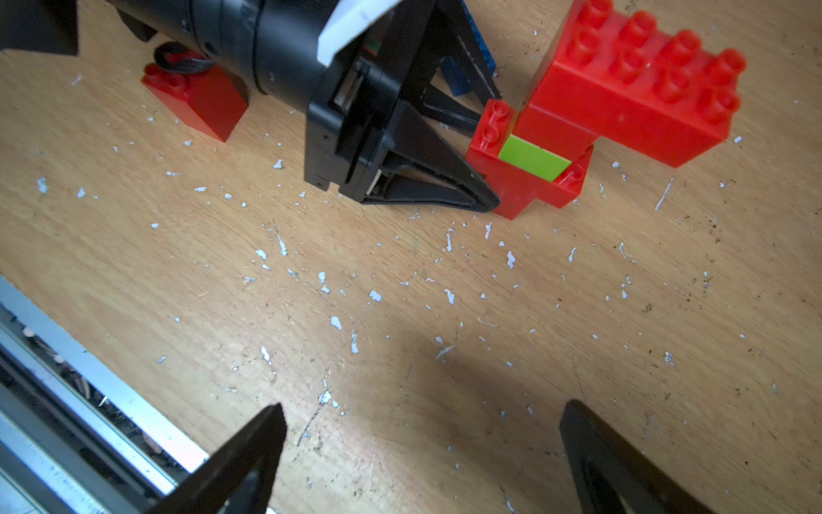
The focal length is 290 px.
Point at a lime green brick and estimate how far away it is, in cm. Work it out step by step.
Position in the image: (520, 152)
Opposite edges: (503, 145), (562, 172)
Apparent size = sqrt((562 - 503)^2 + (172 - 145)^2) = 65 px
Physical size ≈ 3.3 cm
Distance from the camera = focal length * physical size / apparent size = 290 * 3.3 / 65 = 14.7 cm
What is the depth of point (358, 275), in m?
0.193
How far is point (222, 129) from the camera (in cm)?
19.9
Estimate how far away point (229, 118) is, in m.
0.201
